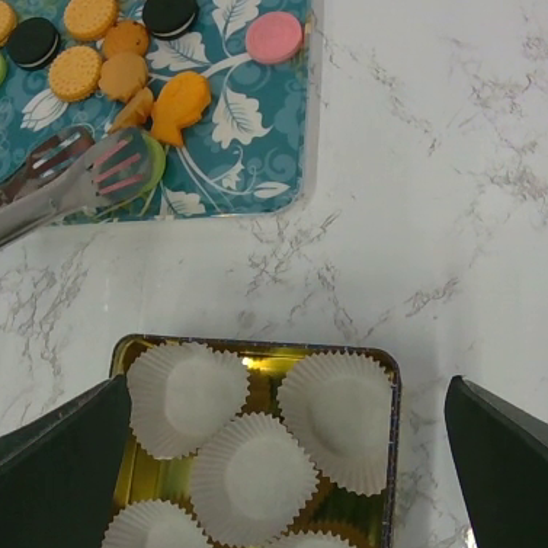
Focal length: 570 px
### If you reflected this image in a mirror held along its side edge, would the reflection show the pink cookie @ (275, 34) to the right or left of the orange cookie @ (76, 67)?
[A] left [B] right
A

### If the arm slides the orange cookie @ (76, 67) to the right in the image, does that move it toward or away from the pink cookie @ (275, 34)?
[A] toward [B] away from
A

